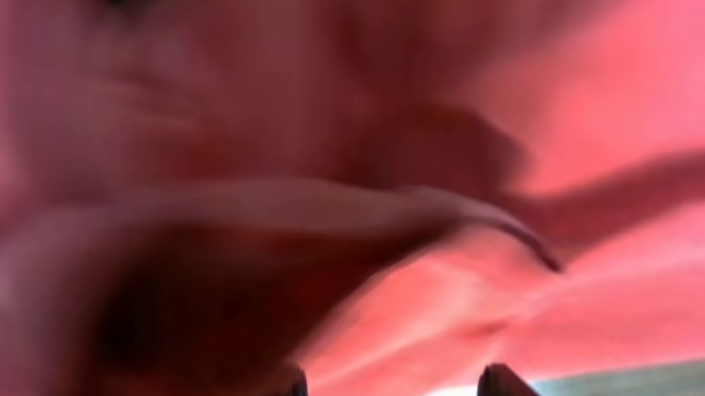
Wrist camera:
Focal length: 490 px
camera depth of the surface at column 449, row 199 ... 14 cm
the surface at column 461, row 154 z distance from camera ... 13 cm
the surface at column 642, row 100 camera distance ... 13 cm
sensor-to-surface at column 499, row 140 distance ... 13 cm
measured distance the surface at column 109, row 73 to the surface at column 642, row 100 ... 14 cm
